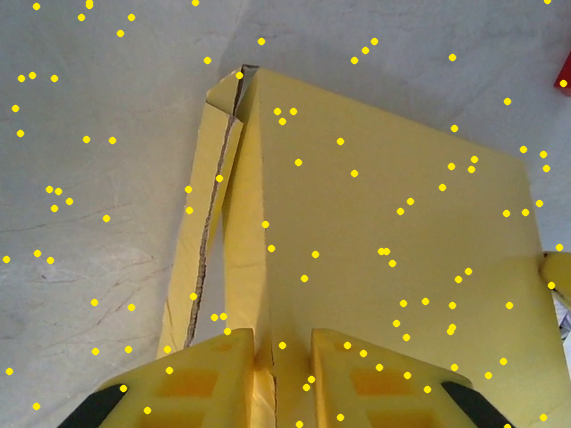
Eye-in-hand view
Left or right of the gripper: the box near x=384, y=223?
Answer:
right
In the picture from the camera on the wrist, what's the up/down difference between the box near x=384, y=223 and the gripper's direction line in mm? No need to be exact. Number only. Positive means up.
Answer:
+16
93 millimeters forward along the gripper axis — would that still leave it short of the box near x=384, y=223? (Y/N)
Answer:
N.
